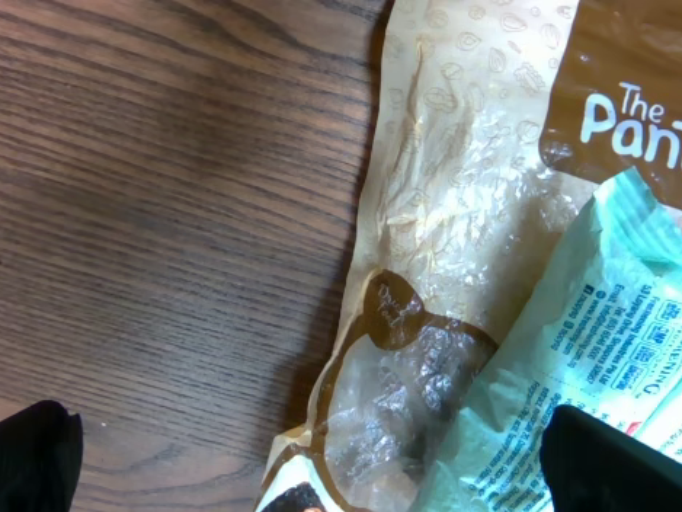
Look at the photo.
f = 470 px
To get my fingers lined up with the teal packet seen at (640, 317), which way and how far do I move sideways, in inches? Approximately 2.6 in right.
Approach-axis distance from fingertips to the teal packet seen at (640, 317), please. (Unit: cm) 0.6 cm more.
